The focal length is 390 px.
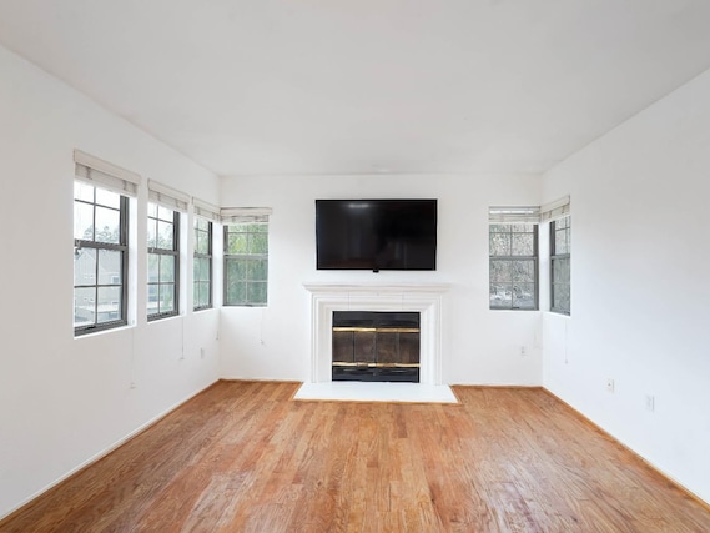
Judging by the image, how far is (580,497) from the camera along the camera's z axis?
241cm

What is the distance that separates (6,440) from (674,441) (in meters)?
4.09

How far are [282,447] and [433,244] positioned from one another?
9.29 feet

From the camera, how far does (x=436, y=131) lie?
336cm

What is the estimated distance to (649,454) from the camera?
2.81 m

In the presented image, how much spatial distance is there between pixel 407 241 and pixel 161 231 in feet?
8.89

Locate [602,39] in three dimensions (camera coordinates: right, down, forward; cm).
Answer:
(127, -117, 200)

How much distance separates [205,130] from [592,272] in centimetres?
373

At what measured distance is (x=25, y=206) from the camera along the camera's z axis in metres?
2.35

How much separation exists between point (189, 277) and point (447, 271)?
300cm

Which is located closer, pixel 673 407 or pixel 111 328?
pixel 673 407

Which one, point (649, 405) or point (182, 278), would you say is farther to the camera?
point (182, 278)

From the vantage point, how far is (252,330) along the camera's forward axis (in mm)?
5012

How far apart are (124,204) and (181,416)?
6.63 feet

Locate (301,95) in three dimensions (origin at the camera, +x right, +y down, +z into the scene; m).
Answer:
(-0.37, -1.18, 2.71)

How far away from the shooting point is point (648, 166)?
9.40ft

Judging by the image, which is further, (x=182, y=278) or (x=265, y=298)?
(x=265, y=298)

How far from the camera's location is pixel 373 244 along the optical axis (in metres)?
4.82

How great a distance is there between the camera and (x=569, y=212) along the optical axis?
13.4 ft

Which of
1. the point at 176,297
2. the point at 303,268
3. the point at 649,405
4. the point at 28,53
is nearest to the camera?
the point at 28,53

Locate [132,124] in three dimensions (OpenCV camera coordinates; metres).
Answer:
(-1.84, -1.18, 3.29)

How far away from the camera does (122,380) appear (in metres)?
3.18

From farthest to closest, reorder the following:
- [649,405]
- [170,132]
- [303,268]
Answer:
1. [303,268]
2. [170,132]
3. [649,405]
